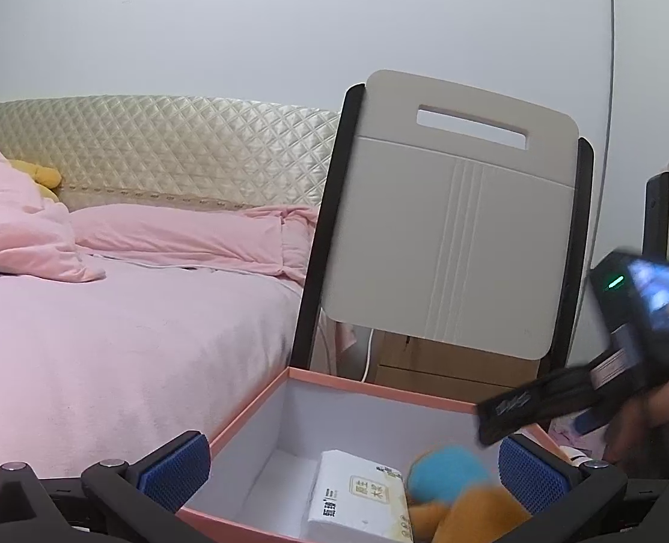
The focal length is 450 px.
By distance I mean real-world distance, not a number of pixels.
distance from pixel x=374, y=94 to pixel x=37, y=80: 166.4 cm
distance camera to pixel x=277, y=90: 139.4 cm
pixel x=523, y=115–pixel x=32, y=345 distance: 59.5 cm
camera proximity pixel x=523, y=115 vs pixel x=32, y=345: pixel x=32, y=345
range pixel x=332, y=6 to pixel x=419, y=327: 132.1 cm
